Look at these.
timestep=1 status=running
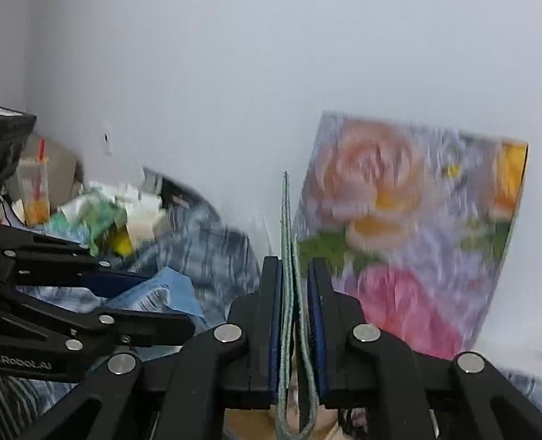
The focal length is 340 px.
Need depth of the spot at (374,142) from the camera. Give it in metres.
roughly 0.435m
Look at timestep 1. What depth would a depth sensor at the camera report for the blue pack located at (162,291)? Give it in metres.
roughly 0.176m
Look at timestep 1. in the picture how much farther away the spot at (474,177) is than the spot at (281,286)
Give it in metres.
roughly 0.237m
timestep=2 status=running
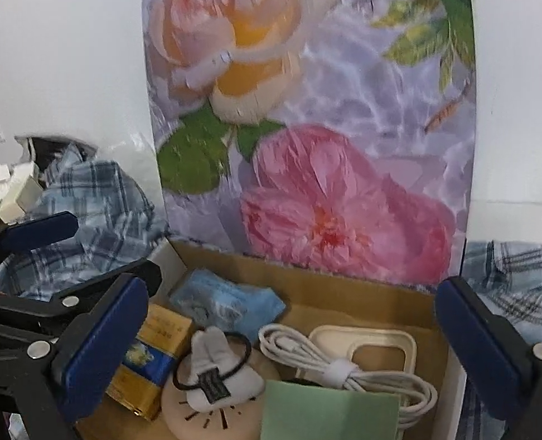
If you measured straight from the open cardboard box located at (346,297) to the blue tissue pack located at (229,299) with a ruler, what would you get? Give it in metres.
roughly 0.080m
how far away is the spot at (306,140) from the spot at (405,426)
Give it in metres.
roughly 0.202m
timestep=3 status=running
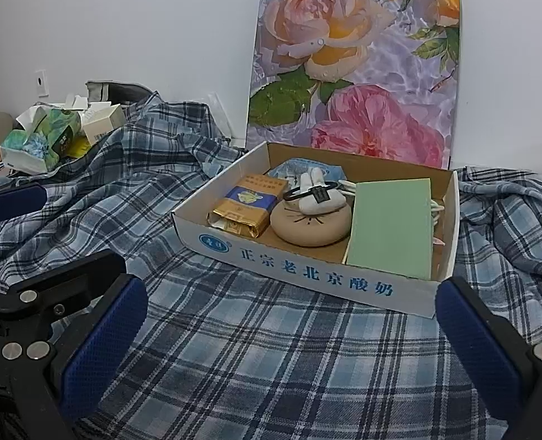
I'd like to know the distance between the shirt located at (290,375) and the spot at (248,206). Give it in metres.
roughly 0.186m
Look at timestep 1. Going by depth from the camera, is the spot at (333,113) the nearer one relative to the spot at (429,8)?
no
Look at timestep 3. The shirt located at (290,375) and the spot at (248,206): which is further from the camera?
the spot at (248,206)
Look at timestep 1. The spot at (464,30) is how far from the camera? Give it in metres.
roughly 0.348m
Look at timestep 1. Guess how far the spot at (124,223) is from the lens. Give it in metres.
roughly 0.604m
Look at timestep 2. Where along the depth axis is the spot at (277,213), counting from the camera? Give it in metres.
roughly 0.285m
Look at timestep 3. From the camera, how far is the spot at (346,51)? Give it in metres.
roughly 0.406m
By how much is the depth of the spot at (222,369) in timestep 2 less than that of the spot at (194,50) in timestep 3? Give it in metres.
0.397m
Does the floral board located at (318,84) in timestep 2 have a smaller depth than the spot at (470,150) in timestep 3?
yes
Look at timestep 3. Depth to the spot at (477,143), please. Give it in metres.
roughly 0.450m
